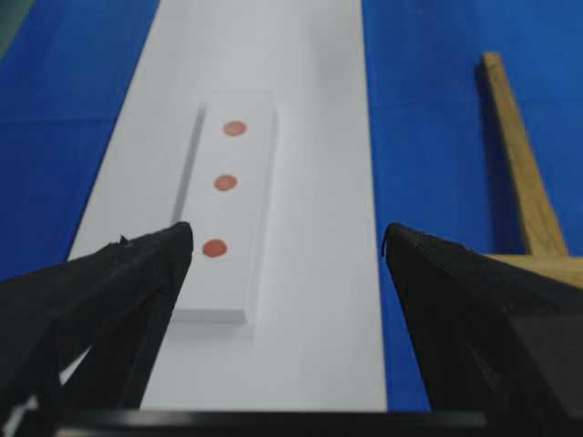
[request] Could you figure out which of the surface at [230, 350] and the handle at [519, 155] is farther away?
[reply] The handle at [519, 155]
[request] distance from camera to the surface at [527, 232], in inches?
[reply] 14.8in
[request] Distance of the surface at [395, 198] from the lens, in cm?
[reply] 43.4cm
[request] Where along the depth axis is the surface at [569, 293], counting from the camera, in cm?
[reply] 10.3cm
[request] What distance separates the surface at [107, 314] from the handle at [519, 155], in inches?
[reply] 15.3in
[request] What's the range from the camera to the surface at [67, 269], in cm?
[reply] 11.8cm
